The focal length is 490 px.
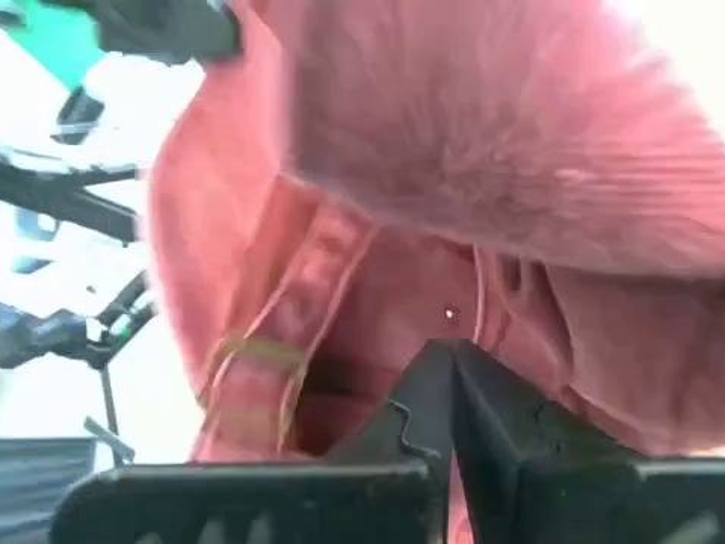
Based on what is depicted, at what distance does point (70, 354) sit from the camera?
0.75 metres

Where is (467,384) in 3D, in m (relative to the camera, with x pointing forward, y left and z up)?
(0.082, -0.018, -0.019)

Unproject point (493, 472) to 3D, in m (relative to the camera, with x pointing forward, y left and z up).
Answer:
(0.070, -0.019, -0.029)

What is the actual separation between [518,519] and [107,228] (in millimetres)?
650

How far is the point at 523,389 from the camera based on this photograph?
0.08 m

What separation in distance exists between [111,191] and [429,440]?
61.6 centimetres

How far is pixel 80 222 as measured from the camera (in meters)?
0.60

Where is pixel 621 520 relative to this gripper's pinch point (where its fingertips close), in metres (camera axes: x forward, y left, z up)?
(-0.071, 0.000, -0.001)

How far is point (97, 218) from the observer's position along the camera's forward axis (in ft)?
1.97

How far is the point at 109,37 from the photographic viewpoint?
213 mm

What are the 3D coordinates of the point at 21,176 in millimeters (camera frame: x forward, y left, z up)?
(532, 346, 98)

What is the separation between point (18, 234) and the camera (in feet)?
2.06

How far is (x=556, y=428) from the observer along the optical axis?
6.4cm

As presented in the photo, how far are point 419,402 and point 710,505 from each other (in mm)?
43

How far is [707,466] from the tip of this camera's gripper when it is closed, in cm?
7.4

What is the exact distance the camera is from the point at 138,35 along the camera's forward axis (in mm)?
206

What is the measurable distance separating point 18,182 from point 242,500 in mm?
614

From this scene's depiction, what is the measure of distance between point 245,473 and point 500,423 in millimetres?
42

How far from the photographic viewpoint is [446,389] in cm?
7.9
